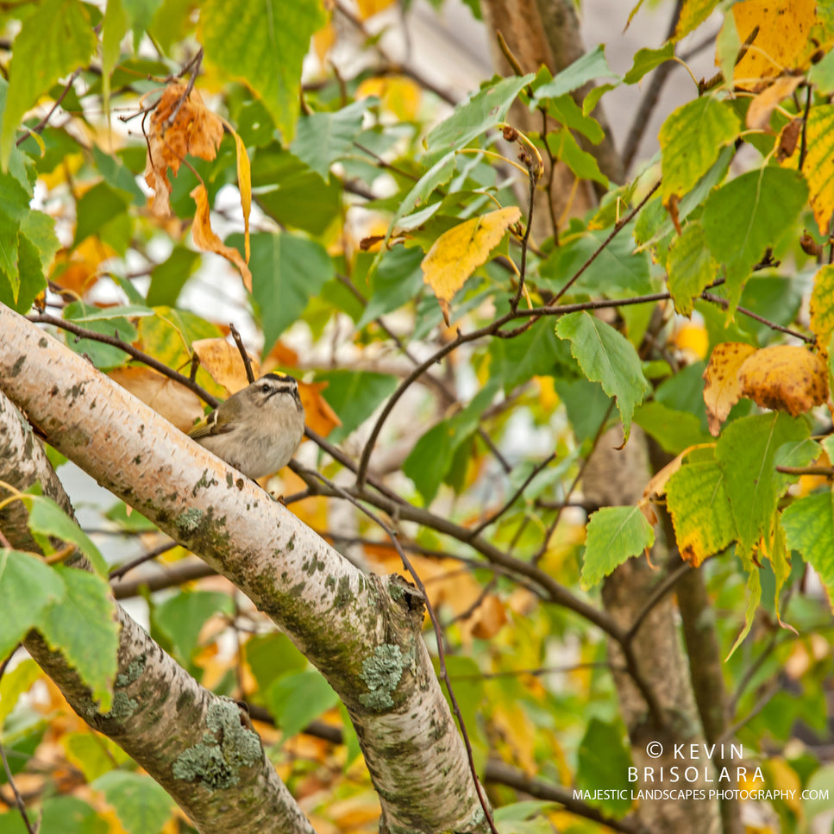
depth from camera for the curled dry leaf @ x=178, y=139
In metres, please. It's about 0.611 m away.
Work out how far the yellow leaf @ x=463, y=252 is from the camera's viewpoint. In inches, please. Estimated at 22.1 in.
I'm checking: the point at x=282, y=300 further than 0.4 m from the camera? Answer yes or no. Yes.
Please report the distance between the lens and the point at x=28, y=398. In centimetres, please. Approximately 51.8 cm.
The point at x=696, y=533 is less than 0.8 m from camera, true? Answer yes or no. Yes.
